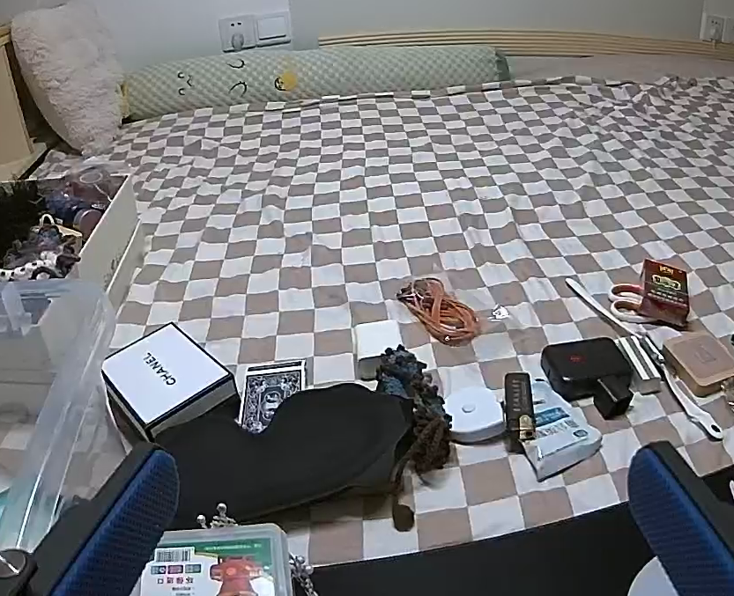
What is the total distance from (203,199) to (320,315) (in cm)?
34.0

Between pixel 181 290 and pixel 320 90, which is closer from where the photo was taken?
pixel 181 290

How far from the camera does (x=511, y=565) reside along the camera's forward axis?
13.27 inches

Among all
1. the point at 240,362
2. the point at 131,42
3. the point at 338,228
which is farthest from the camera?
the point at 131,42

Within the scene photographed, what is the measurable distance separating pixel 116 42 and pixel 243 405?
3.486 ft

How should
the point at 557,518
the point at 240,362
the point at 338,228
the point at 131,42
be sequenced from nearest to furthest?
the point at 557,518, the point at 240,362, the point at 338,228, the point at 131,42

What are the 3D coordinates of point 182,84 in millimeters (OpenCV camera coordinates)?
(-418, -474, 1094)

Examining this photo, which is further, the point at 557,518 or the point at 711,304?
the point at 711,304

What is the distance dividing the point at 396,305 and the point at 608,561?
1.084 feet

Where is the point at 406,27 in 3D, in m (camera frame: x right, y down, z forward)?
(0.089, -0.658, 1.197)

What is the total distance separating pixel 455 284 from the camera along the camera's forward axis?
58.4 cm

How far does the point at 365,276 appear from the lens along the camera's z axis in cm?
60.4

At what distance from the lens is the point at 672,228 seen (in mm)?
666

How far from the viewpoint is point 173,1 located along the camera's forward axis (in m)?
1.065

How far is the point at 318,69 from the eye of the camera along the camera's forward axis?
1108 millimetres

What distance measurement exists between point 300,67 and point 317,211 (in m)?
0.546

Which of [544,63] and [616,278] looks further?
[544,63]

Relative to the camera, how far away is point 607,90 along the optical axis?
1.065 meters

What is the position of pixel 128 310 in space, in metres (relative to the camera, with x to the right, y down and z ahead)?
(-0.271, 0.015, 0.571)

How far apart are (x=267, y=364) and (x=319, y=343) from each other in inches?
2.20

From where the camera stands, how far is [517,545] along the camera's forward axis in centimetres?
35.0

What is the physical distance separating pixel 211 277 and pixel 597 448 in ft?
1.491

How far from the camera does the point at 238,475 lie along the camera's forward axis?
1.245ft
